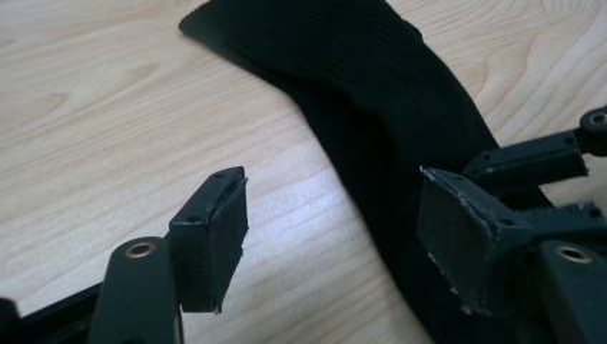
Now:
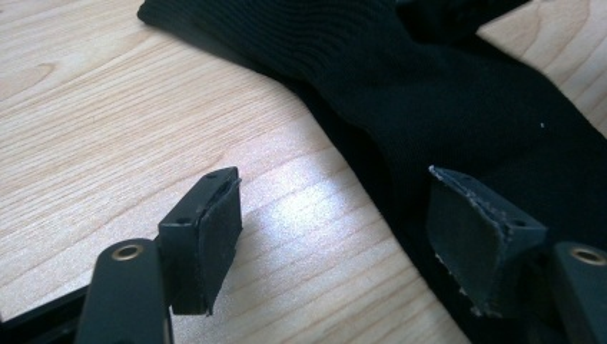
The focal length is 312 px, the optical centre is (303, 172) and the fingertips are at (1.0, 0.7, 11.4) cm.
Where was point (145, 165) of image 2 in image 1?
[151, 190]
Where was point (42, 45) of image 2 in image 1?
[53, 75]
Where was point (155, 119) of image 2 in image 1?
[159, 149]
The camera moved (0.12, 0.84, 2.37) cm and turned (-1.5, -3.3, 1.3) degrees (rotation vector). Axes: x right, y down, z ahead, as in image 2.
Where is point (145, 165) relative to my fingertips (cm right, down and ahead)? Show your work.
Same point in image 1: (151, 190)
Lens distortion: small
With the camera's turn undone = (151, 190) rotated by (1.5, 3.3, -1.3) degrees = (173, 185)
Parallax in x = 173 - 145 = 28 px
Pixels from centre = 173 - 303 = -130 px
Depth = (focal length × move right - pixels from centre × move ahead) / parallax = (312 × 0.12 - (-130) × 2.37) / 28 = (37.44 - (-308.1)) / 28 = 345.54 / 28 = 12.3 cm
Right of the camera = (x - centre x) × depth / focal length = (145 - 303) × 12.3 / 312 = -6.2 cm
Down from the camera = (y - centre y) × depth / focal length = (165 - 172) × 12.3 / 312 = -0.3 cm
Offset = (right, down, depth) - fingertips = (-6.2, -0.3, 12.3) - (1.0, 0.7, 11.4) = (-7.2, -1.0, 0.9) cm
If I closed now, would that point be between the fingertips? no
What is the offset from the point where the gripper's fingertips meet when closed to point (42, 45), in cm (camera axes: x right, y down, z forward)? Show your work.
Same point in image 1: (53, 75)
Lens distortion: small
With the camera's turn undone = (53, 75) rotated by (1.5, 3.3, -1.3) degrees = (77, 76)
Parallax in x = 77 - 42 = 35 px
Pixels from centre = 77 - 303 = -226 px
Depth = (focal length × move right - pixels from centre × move ahead) / parallax = (312 × 0.12 - (-226) × 2.37) / 35 = (37.44 - (-535.62)) / 35 = 573.06 / 35 = 16.4 cm
Right of the camera ≈ -13.9 cm
Down from the camera ≈ -6.8 cm
Offset = (right, down, depth) - fingertips = (-13.9, -6.8, 16.4) - (1.0, 0.7, 11.4) = (-14.9, -7.5, 5.0) cm
If I closed now, would that point be between the fingertips? no
